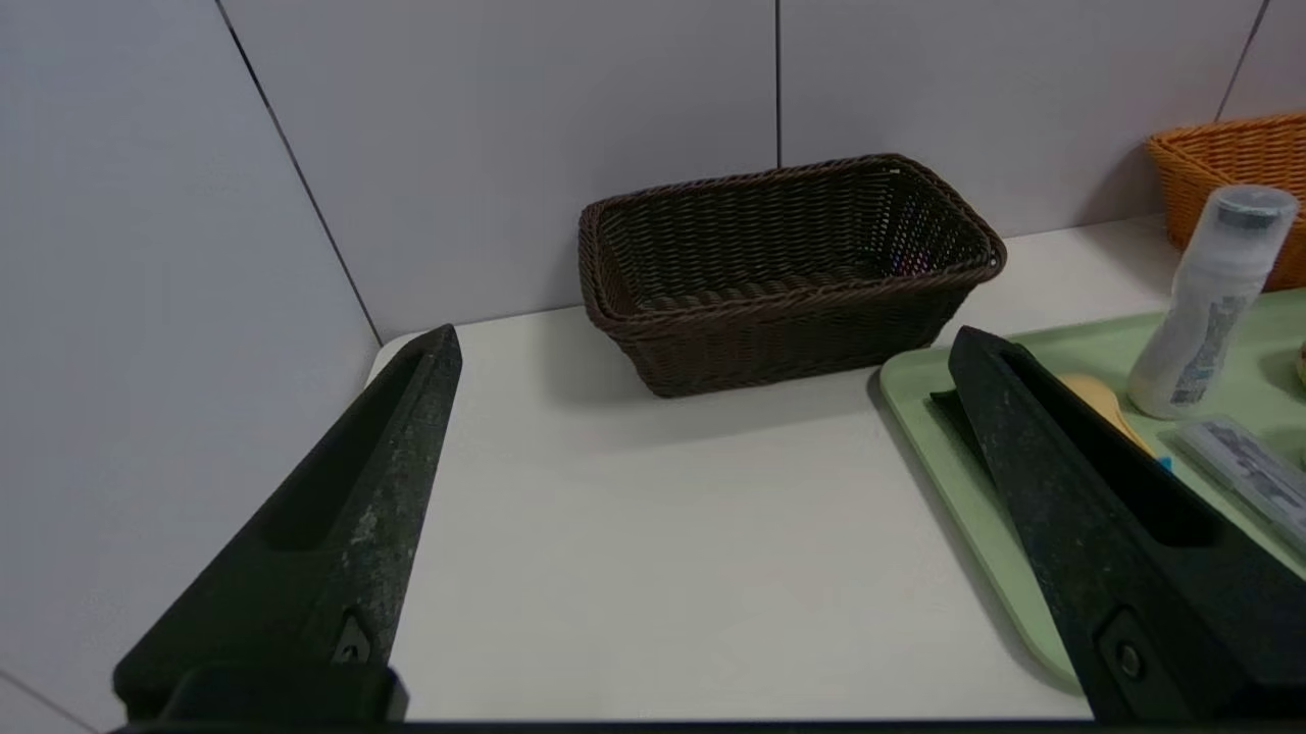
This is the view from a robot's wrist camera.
Operator: If you measured the upright bottle with a tape, what would you get along its longest side? [centimeters]
Robot: 14.8 centimeters.
Operator: distance camera the upright bottle
[centimeters]
Robot: 37.7 centimeters.
Operator: Could you tell me how far apart the dark basket at (785, 270) and the upright bottle at (1204, 301) really are? [centimeters]
Robot: 30.7 centimeters.
Operator: What distance is the dark basket from the camera at? [centimeters]
Robot: 60.8 centimeters.
Operator: What length does the dark basket have? [centimeters]
Robot: 28.6 centimeters.
